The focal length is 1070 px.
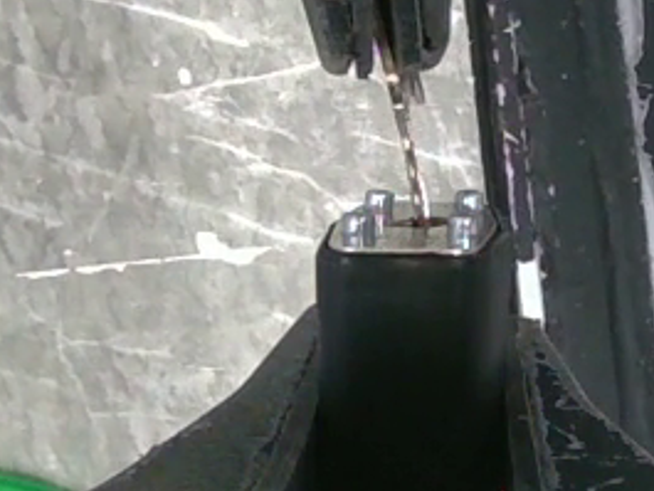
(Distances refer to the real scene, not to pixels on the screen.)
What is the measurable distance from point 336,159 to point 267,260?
5.6 centimetres

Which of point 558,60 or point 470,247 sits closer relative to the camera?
point 470,247

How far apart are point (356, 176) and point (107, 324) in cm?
13.2

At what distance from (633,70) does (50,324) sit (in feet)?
0.96

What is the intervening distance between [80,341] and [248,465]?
0.43 metres

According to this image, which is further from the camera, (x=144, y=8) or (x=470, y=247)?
(x=144, y=8)

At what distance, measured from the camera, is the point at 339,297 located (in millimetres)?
103

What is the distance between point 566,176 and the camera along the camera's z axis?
48.3 cm

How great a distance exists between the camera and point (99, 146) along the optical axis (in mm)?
514

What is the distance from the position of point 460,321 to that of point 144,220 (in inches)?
16.50

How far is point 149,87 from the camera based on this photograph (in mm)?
513

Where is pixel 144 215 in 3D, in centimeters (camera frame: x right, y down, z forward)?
(-8.2, -1.4, 50.8)

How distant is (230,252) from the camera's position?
502mm

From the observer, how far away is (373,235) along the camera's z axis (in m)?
0.11

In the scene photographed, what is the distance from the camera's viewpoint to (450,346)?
0.10 meters

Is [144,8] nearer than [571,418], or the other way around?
[571,418]

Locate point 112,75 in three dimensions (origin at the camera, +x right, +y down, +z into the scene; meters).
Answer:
(-0.098, -0.080, 0.516)

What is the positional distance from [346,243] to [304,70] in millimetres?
409

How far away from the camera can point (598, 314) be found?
0.48 metres

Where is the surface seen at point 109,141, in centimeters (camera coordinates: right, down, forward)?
(-9.9, -4.9, 51.3)

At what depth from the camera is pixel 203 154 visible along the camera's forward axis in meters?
0.51
